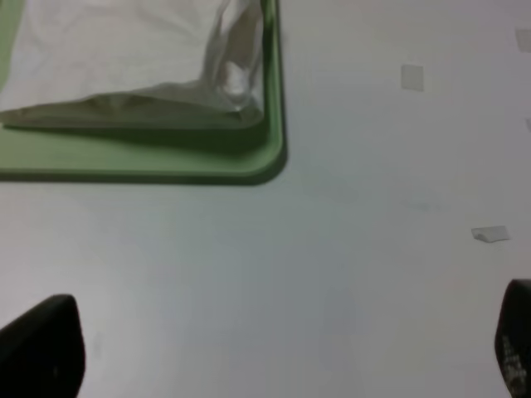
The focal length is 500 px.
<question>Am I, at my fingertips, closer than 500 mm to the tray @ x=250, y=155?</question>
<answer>Yes.</answer>
